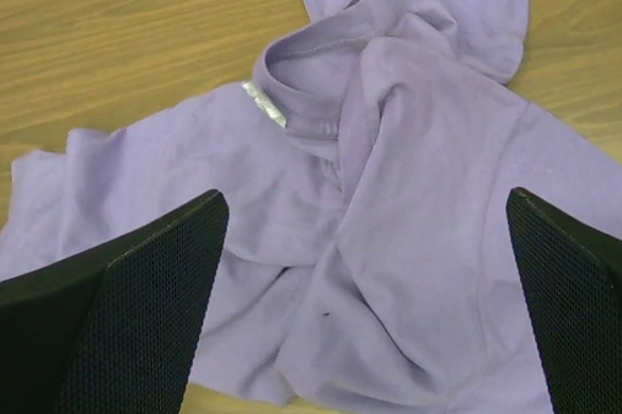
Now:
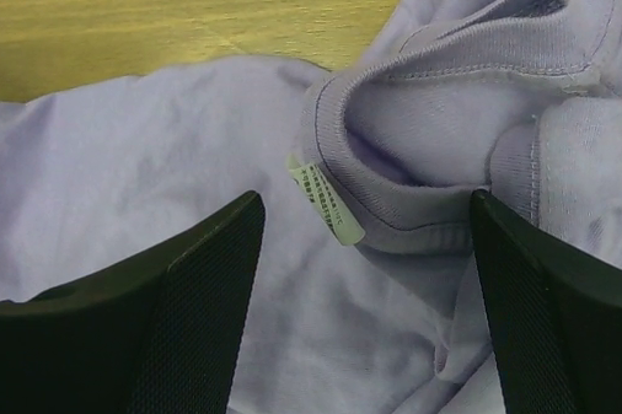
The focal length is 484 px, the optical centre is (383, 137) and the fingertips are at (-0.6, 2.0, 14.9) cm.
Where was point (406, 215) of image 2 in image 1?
[306, 108]
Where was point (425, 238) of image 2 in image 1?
[321, 127]
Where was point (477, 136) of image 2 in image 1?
[340, 77]
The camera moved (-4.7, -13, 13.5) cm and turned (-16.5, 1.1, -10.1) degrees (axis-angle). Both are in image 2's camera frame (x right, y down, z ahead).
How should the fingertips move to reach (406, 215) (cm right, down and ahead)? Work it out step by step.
Same point in image 1: (306, 108)
Lens distortion: small
With the camera's turn undone = (306, 108) rotated by (16.5, -1.1, 10.1) degrees = (311, -53)
Shift in y = -53 - 215 = -268 px
Pixels from centre = -53 - 137 = -190 px
Depth = (focal length * move down - pixels from centre * move ahead) / shift = (484 * (-13) - (-190) * 13.5) / (-268) = (-6292 - (-2565)) / (-268) = -3727 / (-268) = 13.9 cm
Right of the camera = (x - centre x) * depth / focal length = (406 - 383) * 13.9 / 484 = 0.7 cm
Down from the camera = (y - centre y) * depth / focal length = (215 - 137) * 13.9 / 484 = 2.2 cm
From the fingertips = (right, down, depth) - fingertips = (0.7, 2.2, 13.9) - (-0.6, 2.0, 14.9) = (1.3, 0.2, -1.0) cm
Between the fingers? yes
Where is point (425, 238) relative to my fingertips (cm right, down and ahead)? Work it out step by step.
Same point in image 1: (321, 127)
Lens distortion: small
With the camera's turn undone = (321, 127) rotated by (16.5, -1.1, 10.1) degrees = (324, -29)
Shift in y = -29 - 238 = -267 px
Pixels from centre = -29 - 137 = -166 px
Depth = (focal length * move down - pixels from centre * move ahead) / shift = (484 * (-13) - (-166) * 13.5) / (-267) = (-6292 - (-2241)) / (-267) = -4051 / (-267) = 15.2 cm
Right of the camera = (x - centre x) * depth / focal length = (425 - 383) * 15.2 / 484 = 1.3 cm
Down from the camera = (y - centre y) * depth / focal length = (238 - 137) * 15.2 / 484 = 3.2 cm
From the fingertips = (right, down, depth) - fingertips = (1.3, 3.2, 15.2) - (-0.6, 2.0, 14.9) = (1.9, 1.2, 0.3) cm
Between the fingers? maybe
